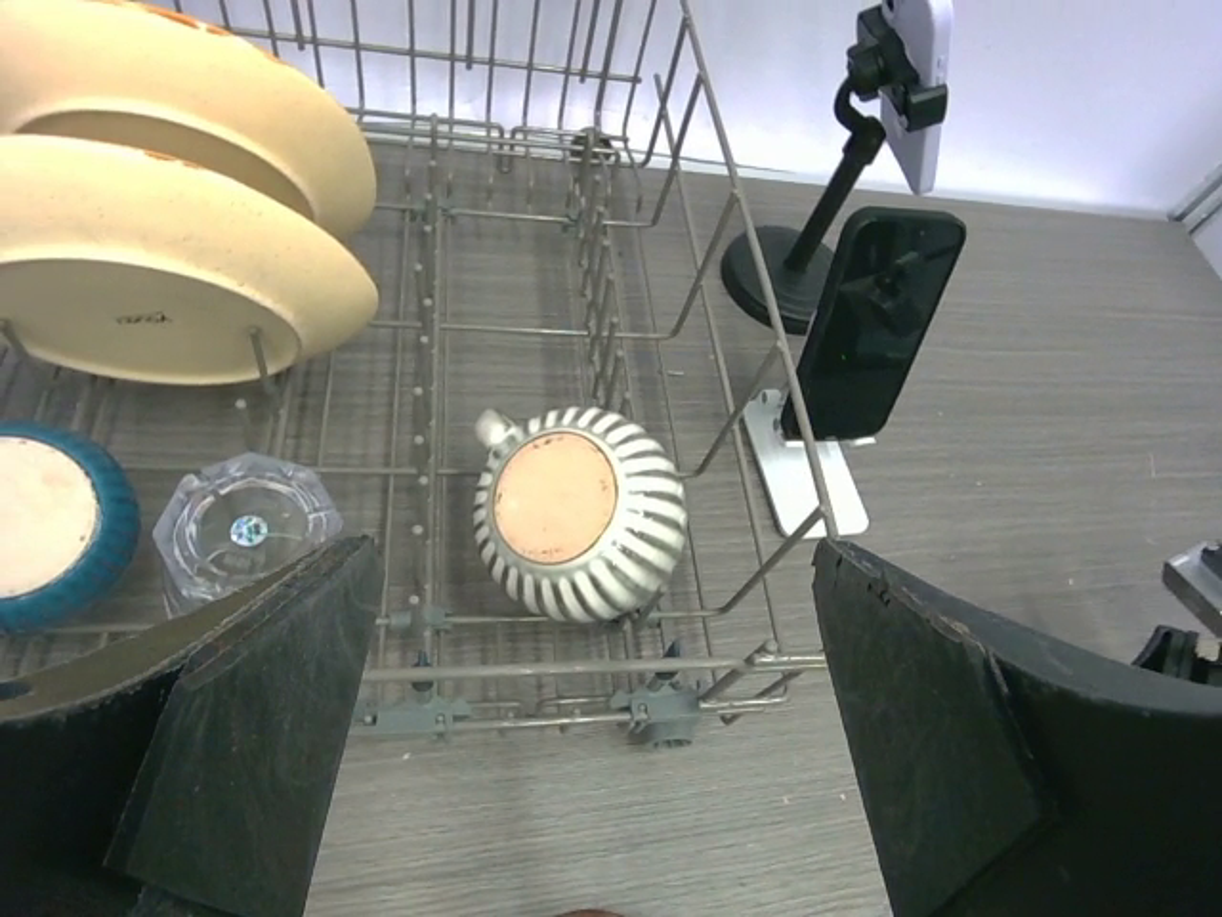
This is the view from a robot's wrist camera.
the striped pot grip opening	0.096 metres.
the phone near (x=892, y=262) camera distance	0.407 metres.
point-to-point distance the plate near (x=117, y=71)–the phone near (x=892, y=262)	0.376 metres.
